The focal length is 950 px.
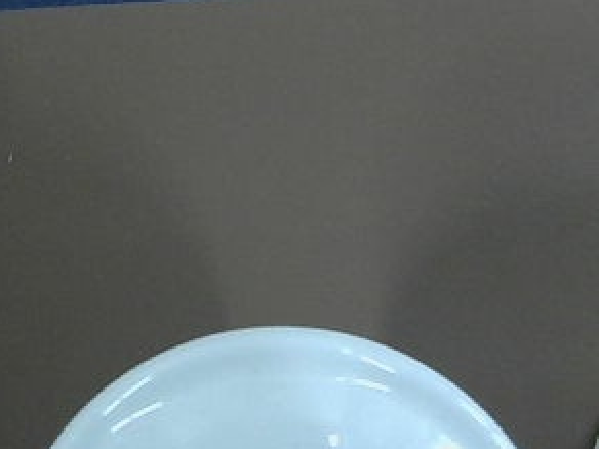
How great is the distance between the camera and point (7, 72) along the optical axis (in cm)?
29.1

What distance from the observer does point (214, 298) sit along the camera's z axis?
0.296m

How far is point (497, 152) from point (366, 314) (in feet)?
0.214

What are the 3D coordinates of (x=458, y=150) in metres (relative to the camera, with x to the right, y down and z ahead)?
(0.050, -0.023, 0.302)

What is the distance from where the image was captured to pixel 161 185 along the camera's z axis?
295mm

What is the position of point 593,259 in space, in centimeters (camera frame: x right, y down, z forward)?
(9.1, 1.0, 30.6)

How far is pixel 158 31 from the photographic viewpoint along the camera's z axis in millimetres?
295

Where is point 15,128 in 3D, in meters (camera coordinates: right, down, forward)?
(-0.089, -0.030, 0.291)

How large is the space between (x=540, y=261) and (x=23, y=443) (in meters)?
0.169

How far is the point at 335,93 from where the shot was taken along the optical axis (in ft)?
0.982

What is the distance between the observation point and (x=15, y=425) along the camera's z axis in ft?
0.953

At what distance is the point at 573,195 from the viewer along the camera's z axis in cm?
30.5

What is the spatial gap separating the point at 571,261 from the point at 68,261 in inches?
6.14

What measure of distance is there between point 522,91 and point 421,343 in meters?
0.085

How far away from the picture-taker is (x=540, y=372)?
0.304 m

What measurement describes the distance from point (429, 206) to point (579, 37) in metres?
0.072

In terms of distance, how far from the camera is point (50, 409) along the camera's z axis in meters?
0.291

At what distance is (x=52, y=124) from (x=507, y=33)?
146mm
